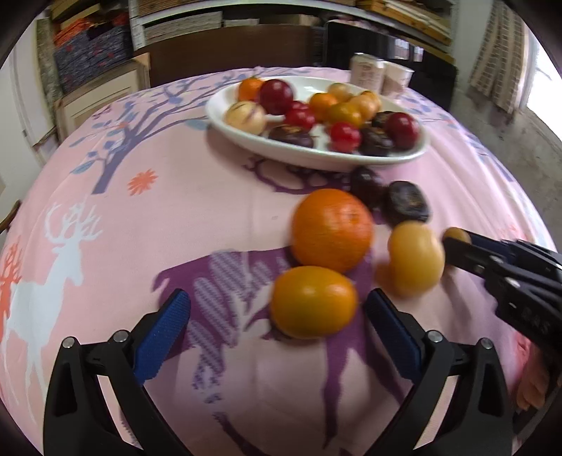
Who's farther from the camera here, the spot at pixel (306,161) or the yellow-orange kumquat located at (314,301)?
The spot at pixel (306,161).
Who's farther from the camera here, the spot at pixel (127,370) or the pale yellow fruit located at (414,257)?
The pale yellow fruit located at (414,257).
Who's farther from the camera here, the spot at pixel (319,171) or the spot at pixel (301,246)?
The spot at pixel (319,171).
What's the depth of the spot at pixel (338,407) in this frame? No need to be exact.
Around 80 millimetres.
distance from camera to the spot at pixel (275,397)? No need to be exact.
Around 85 millimetres.
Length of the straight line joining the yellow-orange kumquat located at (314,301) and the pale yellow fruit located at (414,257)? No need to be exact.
Around 61 millimetres.
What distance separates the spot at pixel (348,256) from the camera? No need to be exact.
Around 104 millimetres.
